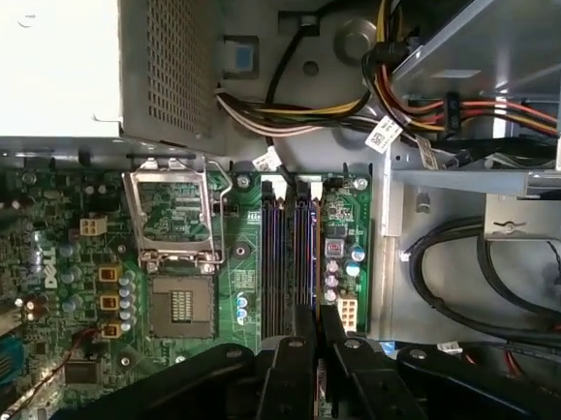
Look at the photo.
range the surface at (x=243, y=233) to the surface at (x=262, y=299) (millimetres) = 42
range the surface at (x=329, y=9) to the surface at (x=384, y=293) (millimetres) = 184
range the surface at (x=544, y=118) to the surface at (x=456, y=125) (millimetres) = 55
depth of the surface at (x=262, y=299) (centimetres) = 24
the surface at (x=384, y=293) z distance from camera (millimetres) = 254
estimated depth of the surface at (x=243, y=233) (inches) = 9
